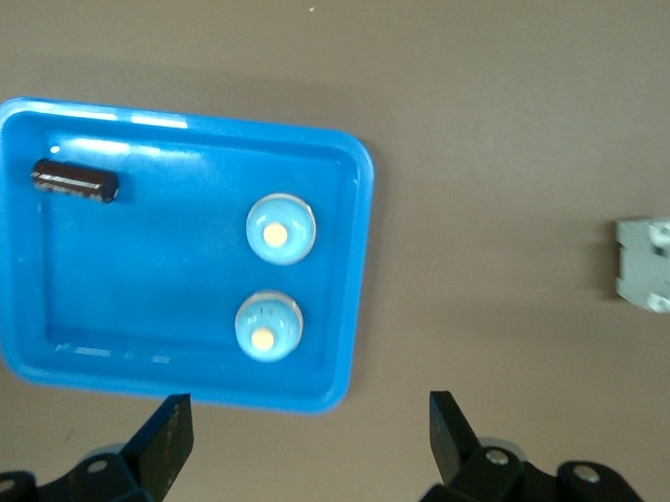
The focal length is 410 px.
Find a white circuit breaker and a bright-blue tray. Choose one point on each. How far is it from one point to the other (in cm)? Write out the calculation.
White circuit breaker: pixel (643, 282), depth ≈ 35.1 cm
Bright-blue tray: pixel (124, 292), depth ≈ 40.0 cm
Difference across the image ≈ 48.0 cm
Depth difference = 40.0 - 35.1 = 4.9 cm
Straight-line distance = √(difference across the image² + depth difference²) = √(48.0² + 4.9²) = 48.2 cm
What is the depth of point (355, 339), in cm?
40.8
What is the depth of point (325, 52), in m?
0.357
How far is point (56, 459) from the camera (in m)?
0.442
